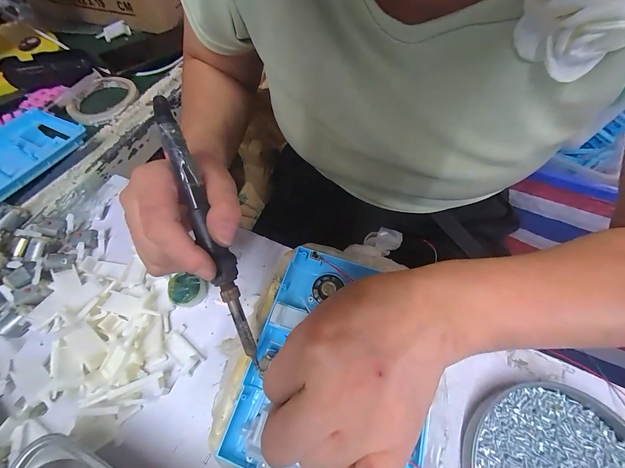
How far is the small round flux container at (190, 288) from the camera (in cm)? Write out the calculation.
Edges: (167, 289), (208, 289)
Physical size ~ 4.0 cm
Apparent size = 208 - 167 = 41 px
Focal length ~ 270 px
Distance = focal length * physical size / apparent size = 270 * 4.0 / 41 = 26.3 cm
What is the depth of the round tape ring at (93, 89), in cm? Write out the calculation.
Edges: (78, 123), (129, 79)
Physical size ~ 9.8 cm
Apparent size = sqrt((129 - 78)**2 + (123 - 79)**2) = 67 px
Distance = focal length * physical size / apparent size = 270 * 9.8 / 67 = 39.5 cm
